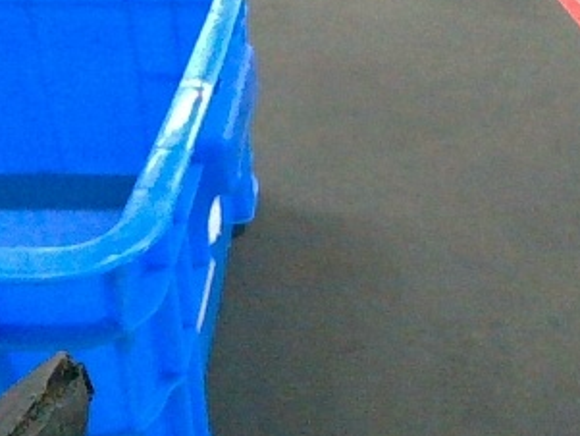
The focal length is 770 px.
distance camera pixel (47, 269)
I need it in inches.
8.3 inches
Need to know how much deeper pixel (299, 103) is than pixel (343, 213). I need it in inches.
6.6 inches
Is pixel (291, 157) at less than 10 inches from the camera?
no
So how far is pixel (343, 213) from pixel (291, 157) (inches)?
3.8 inches
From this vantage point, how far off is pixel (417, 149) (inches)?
25.0 inches
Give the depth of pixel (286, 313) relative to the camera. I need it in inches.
17.8 inches
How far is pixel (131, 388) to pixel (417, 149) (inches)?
16.9 inches
